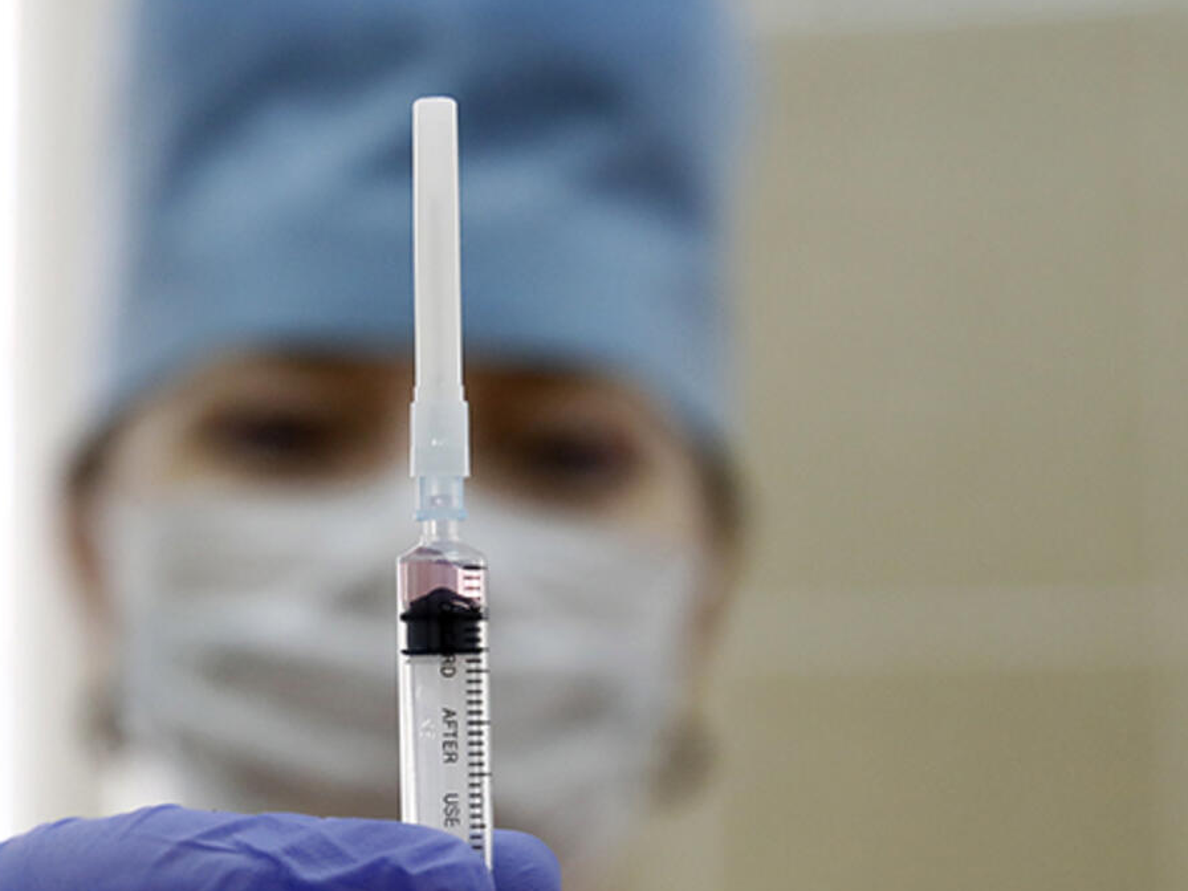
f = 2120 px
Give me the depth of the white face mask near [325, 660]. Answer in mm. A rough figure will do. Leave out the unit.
504
